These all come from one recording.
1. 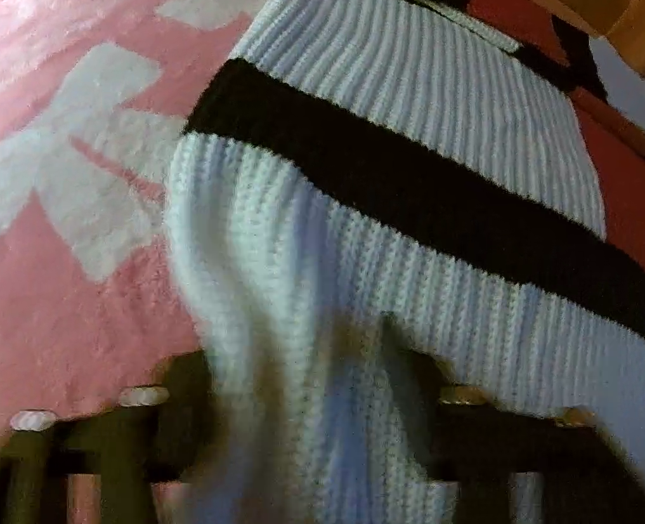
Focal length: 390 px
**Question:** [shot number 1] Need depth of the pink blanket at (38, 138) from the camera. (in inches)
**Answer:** 4.7 inches

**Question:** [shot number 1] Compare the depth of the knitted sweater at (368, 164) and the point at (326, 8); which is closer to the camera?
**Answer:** The knitted sweater at (368, 164)

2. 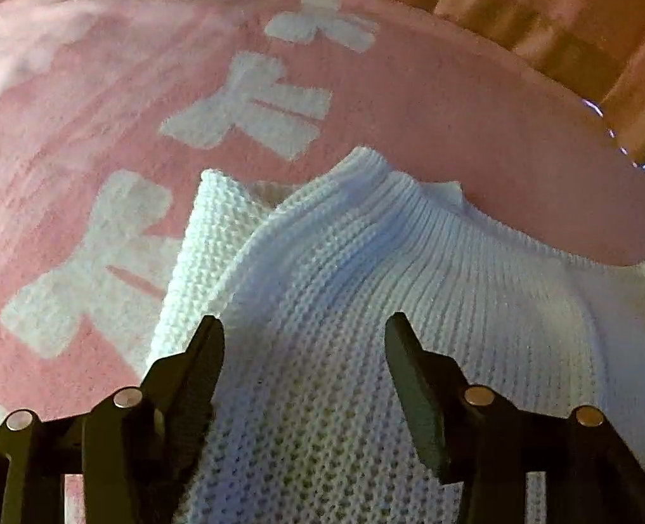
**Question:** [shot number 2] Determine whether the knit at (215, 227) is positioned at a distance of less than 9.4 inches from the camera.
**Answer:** Yes

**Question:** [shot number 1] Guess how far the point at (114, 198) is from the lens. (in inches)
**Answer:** 4.8 inches

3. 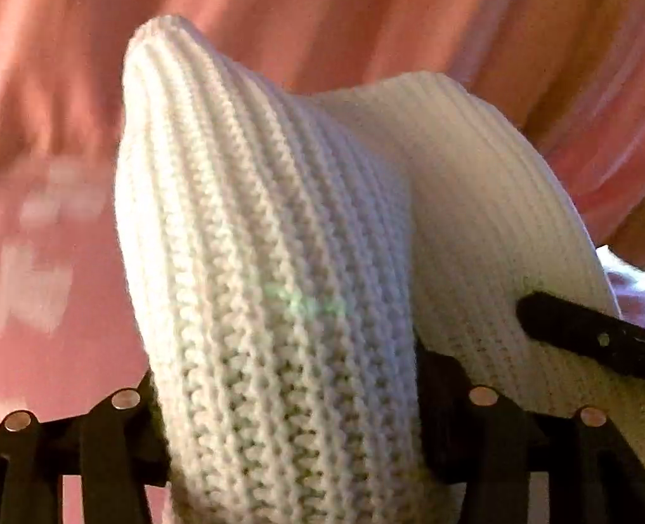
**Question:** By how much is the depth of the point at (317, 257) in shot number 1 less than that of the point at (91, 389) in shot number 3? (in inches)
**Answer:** 4.7 inches

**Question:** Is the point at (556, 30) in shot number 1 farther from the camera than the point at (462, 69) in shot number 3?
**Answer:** No

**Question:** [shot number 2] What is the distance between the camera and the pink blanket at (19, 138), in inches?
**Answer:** 7.2 inches

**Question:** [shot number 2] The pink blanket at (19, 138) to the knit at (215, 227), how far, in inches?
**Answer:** 6.4 inches

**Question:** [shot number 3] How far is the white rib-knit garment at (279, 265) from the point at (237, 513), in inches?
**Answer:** 2.1 inches

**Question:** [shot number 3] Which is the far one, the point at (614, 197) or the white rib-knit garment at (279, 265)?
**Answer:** The point at (614, 197)

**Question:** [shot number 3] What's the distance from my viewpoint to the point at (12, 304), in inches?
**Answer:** 9.9 inches

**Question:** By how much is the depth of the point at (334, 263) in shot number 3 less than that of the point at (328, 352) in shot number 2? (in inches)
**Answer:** 2.0 inches

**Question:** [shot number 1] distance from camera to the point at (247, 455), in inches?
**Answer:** 3.9 inches

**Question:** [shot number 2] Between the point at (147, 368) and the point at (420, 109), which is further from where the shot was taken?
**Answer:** The point at (420, 109)

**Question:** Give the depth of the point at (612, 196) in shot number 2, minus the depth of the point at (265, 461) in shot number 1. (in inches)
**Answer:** 7.1 inches

